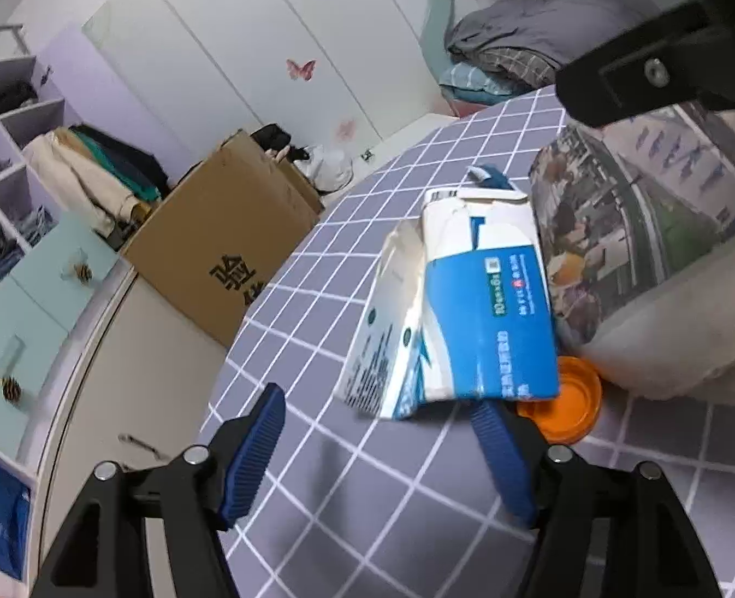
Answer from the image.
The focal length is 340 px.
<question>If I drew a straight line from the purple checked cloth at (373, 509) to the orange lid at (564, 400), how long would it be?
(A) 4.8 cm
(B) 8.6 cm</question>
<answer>B</answer>
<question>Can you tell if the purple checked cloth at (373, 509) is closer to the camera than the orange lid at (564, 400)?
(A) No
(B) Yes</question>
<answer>A</answer>
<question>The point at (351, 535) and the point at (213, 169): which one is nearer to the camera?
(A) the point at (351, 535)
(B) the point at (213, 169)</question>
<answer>A</answer>
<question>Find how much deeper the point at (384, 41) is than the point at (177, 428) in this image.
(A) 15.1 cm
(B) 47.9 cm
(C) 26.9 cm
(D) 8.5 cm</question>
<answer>B</answer>
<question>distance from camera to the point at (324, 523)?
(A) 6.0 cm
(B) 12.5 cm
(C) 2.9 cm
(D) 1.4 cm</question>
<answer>B</answer>
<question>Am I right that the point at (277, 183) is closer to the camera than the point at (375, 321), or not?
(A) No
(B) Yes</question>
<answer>A</answer>
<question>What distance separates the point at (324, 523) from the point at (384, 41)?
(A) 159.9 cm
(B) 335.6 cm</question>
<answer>A</answer>
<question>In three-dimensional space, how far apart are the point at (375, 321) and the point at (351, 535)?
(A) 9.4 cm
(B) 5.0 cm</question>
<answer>A</answer>
